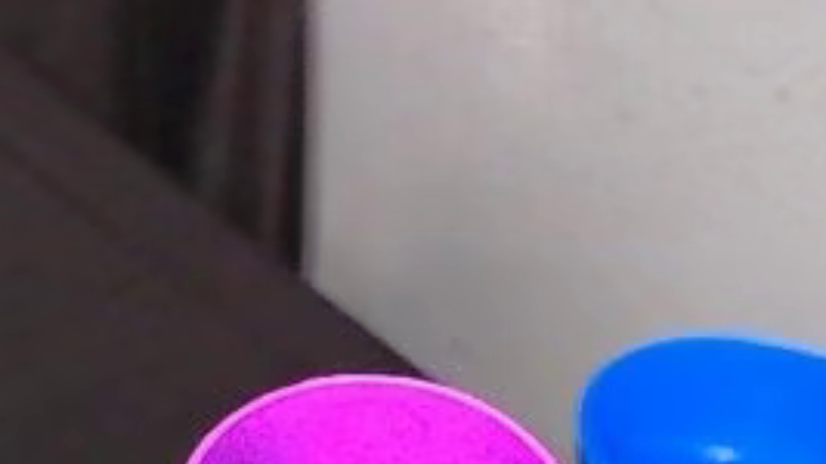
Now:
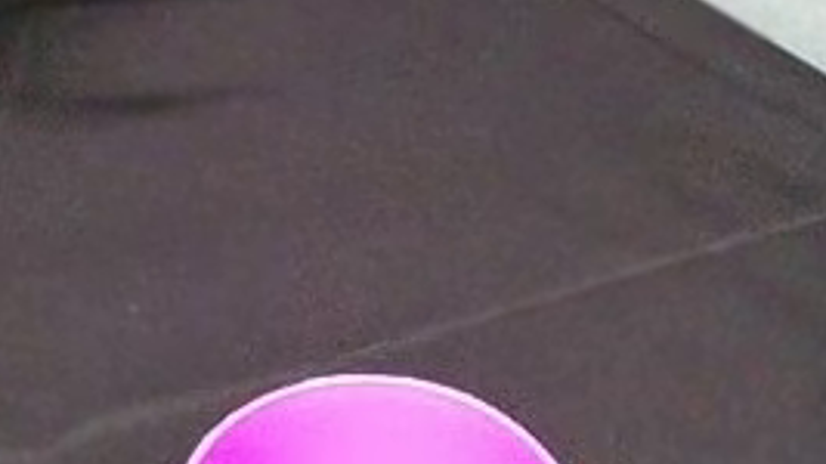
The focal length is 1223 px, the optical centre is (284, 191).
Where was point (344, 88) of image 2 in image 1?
out of view
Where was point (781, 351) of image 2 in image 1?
out of view
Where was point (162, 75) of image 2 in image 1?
out of view
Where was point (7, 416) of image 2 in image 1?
out of view
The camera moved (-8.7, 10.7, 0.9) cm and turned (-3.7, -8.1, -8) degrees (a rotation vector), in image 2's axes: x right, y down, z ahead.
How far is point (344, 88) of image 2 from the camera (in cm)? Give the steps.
In image 1: out of view, so can't triangulate
Depth by eye ≈ 44.9 cm
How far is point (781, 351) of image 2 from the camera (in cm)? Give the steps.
In image 1: out of view, so can't triangulate
Depth by eye ≈ 33.5 cm
